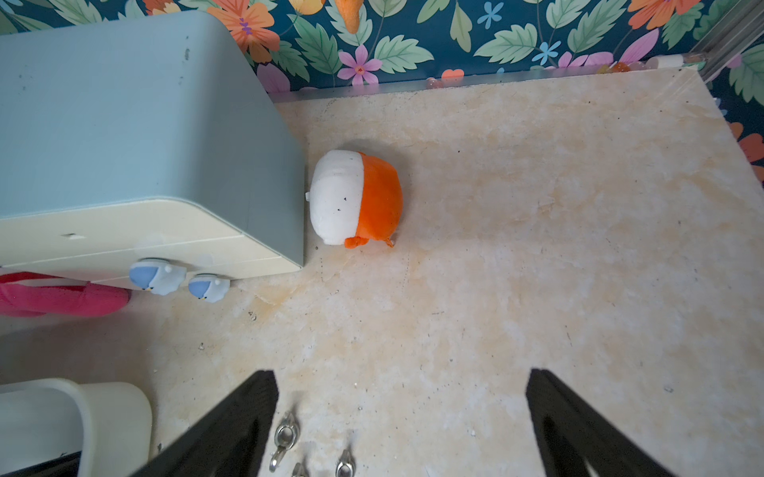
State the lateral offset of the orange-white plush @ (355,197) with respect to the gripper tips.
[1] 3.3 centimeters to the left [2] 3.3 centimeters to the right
[1] 3.3 centimeters to the left

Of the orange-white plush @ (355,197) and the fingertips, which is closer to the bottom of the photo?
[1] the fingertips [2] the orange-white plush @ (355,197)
[1] the fingertips

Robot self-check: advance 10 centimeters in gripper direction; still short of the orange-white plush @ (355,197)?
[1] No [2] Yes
[2] Yes

